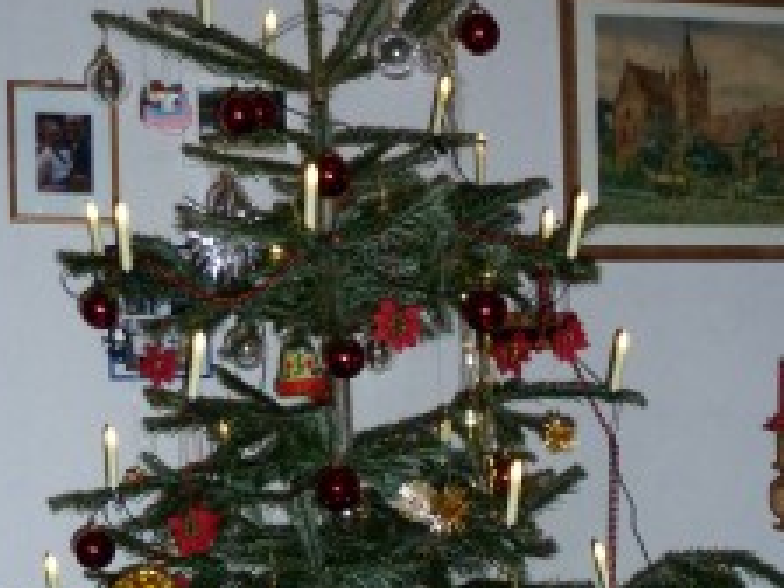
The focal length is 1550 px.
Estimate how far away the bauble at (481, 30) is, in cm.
223.0
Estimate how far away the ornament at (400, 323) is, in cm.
216.0
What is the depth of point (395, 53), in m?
2.230
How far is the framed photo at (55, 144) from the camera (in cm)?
294.0
